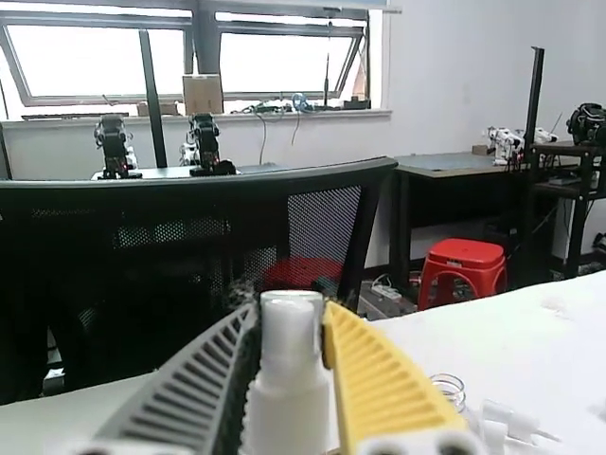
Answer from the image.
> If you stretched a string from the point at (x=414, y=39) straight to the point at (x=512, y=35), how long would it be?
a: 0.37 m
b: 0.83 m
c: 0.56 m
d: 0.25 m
c
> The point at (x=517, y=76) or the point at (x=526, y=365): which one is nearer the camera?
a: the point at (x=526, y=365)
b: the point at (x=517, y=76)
a
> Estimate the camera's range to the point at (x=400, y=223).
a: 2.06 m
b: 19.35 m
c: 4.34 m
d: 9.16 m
a
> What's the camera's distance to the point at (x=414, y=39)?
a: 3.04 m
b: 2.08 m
b
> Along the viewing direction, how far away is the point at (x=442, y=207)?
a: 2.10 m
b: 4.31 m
a
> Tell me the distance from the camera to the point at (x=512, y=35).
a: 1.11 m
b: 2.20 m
b
